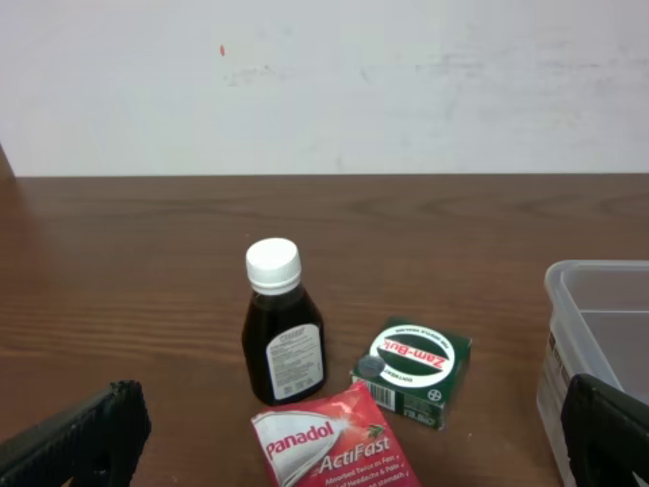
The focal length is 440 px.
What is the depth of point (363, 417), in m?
0.243
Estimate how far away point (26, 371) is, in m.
0.325
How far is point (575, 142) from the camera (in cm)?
56.8
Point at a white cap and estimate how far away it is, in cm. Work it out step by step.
Location: (273, 263)
Edge pixels: (273, 238), (273, 294)
Span in pixels = 294 − 238 = 56 px
Actual span ≈ 3.3 cm
Distance from the camera = focal length × actual span ÷ span in pixels = 440 × 3.3 ÷ 56 = 25.9 cm
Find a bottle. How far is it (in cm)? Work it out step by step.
Location: (281, 333)
Edge pixels: (245, 323), (321, 319)
Span in pixels = √((321 − 245)² + (323 − 319)²) = 76 px
Actual span ≈ 4.6 cm
Distance from the camera = focal length × actual span ÷ span in pixels = 440 × 4.6 ÷ 76 = 26.6 cm
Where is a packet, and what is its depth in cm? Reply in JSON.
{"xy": [330, 445], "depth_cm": 22.7}
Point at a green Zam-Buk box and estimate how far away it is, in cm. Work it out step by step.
Location: (411, 367)
Edge pixels: (368, 350), (459, 386)
Span in pixels = √((459 − 368)² + (386 − 350)²) = 98 px
Actual span ≈ 6.2 cm
Distance from the camera = focal length × actual span ÷ span in pixels = 440 × 6.2 ÷ 98 = 27.8 cm
